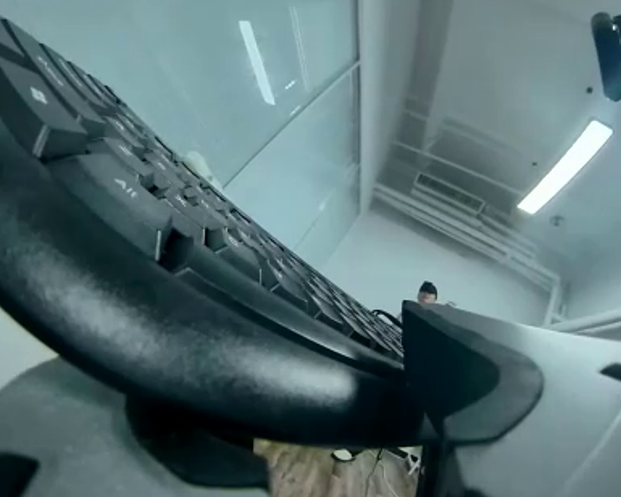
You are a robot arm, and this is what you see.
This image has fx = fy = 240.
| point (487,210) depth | 220.9 centimeters. |
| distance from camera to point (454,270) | 239.0 centimeters. |
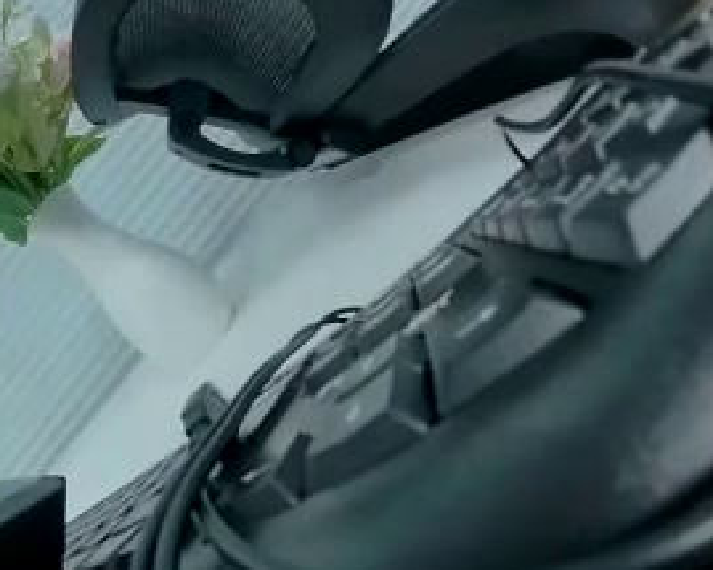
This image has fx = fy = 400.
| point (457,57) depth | 20.8 centimeters. |
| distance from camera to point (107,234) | 28.8 centimeters. |
